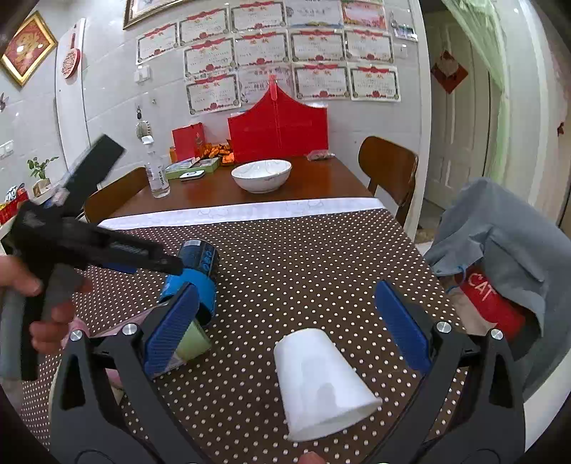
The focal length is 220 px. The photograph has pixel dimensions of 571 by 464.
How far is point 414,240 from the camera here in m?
1.364

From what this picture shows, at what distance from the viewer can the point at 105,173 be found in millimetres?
110

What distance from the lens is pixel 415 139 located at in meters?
1.024

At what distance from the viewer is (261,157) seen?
0.897m

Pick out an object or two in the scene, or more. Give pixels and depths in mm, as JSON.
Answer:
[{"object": "white paper cup", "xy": [318, 384], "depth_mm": 117}, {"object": "table", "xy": [321, 178], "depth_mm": 633}]

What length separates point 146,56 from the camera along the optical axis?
76.1 centimetres

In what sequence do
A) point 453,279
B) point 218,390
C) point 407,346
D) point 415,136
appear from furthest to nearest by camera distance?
1. point 415,136
2. point 453,279
3. point 218,390
4. point 407,346

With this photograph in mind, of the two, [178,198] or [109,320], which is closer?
[109,320]

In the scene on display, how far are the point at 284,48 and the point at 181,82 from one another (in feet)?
1.775

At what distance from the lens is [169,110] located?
938mm

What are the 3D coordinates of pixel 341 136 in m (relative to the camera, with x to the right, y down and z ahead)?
(0.277, -0.423, 1.036)

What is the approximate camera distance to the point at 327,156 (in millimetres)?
834

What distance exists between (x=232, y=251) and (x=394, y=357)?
0.946 feet

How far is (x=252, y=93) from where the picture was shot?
36.57 inches

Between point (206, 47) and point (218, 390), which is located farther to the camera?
point (206, 47)

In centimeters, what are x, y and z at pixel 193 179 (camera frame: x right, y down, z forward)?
(-35.1, -15.5, 77.4)

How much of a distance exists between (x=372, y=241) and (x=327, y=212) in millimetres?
124

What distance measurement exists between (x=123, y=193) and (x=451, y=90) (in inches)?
93.69
